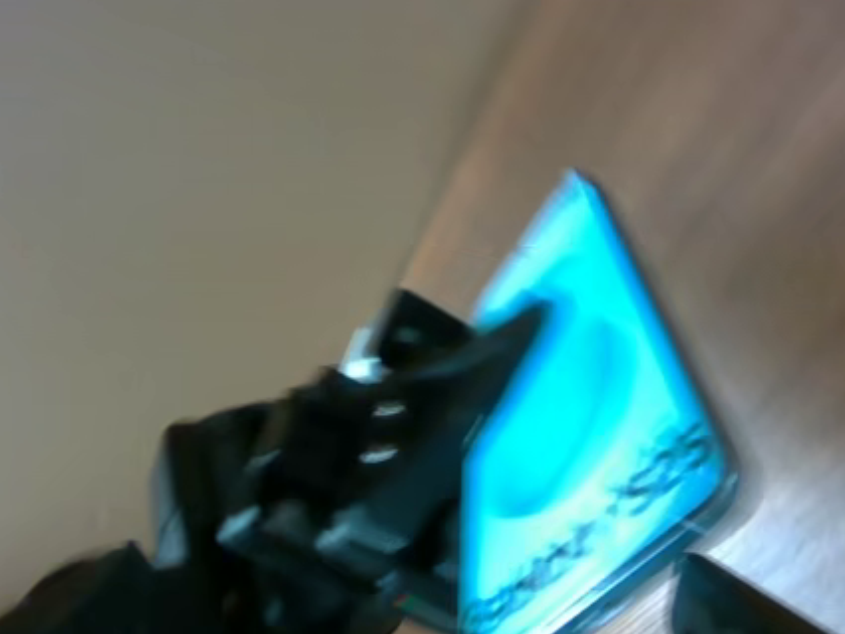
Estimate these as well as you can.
Find the left/right offset of the phone at x=601, y=466 relative to the tips of the gripper.
Options: 4.5 cm right | 4.5 cm left
Answer: 4.5 cm right
How far should I advance the hand so its fingertips are level with the phone at x=601, y=466?
Options: 12.7 cm | 8.3 cm | 5.4 cm
Answer: 5.4 cm
